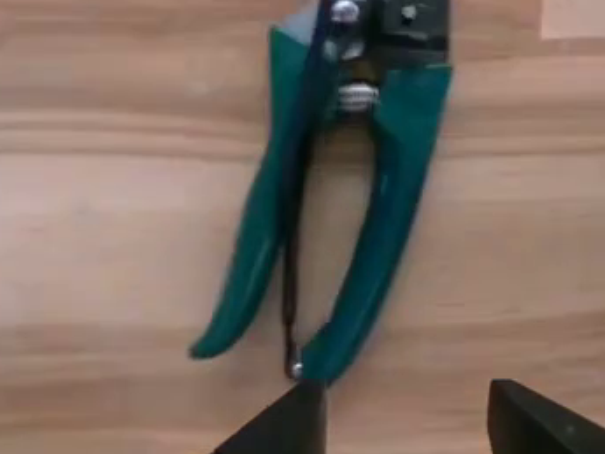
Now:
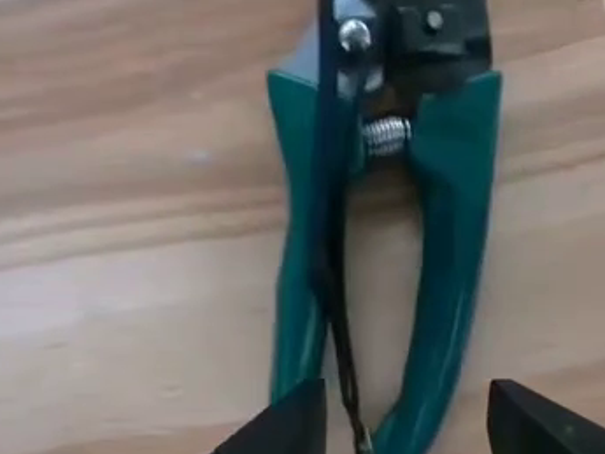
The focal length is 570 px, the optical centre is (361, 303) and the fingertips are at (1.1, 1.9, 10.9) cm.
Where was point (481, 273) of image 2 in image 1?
[411, 233]
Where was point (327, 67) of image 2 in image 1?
[319, 32]
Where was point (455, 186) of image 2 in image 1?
[403, 153]
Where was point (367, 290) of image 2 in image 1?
[316, 229]
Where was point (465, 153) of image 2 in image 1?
[416, 126]
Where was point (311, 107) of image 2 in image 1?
[300, 62]
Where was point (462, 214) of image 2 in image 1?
[404, 178]
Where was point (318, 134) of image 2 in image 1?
[302, 85]
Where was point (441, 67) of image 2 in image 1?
[408, 51]
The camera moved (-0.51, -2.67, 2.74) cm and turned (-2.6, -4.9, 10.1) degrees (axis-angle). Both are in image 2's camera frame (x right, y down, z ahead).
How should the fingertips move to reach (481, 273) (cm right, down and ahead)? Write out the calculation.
Same point in image 1: (411, 233)
Lens distortion: small
Without the rotation = (411, 233) rotated by (2.6, 4.9, -10.1) degrees = (445, 194)
Disparity in y = 194 − 273 = -79 px
Pixels from centre = 194 − 303 = -109 px
Depth = (focal length × move down − pixels from centre × move ahead) ÷ disparity = (570 × (-2.67) − (-109) × 2.74) ÷ (-79) = (-1521.9 − (-298.66)) ÷ (-79) = -1223.24 ÷ (-79) = 15.5 cm
Right of the camera = (x − centre x) × depth ÷ focal length = (481 − 361) × 15.5 ÷ 570 = 3.3 cm
Down from the camera = (y − centre y) × depth ÷ focal length = (273 − 303) × 15.5 ÷ 570 = -0.8 cm
From the fingertips = (right, down, depth) − fingertips = (3.3, -0.8, 15.5) − (1.1, 1.9, 10.9) = (2.2, -2.7, 4.6) cm
Between the fingers? no
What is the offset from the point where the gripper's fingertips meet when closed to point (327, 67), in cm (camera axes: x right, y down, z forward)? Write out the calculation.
Same point in image 1: (319, 32)
Lens distortion: small
Without the rotation = (319, 32) rotated by (2.6, 4.9, -10.1) degrees = (317, 9)
Disparity in y = 9 − 67 = -58 px
Pixels from centre = 9 − 303 = -294 px
Depth = (focal length × move down − pixels from centre × move ahead) ÷ disparity = (570 × (-2.67) − (-294) × 2.74) ÷ (-58) = (-1521.9 − (-805.56)) ÷ (-58) = -716.34 ÷ (-58) = 12.4 cm
Right of the camera = (x − centre x) × depth ÷ focal length = (327 − 361) × 12.4 ÷ 570 = -0.7 cm
Down from the camera = (y − centre y) × depth ÷ focal length = (67 − 303) × 12.4 ÷ 570 = -5.1 cm
From the fingertips = (right, down, depth) − fingertips = (-0.7, -5.1, 12.4) − (1.1, 1.9, 10.9) = (-1.8, -7.0, 1.5) cm
Between the fingers? no
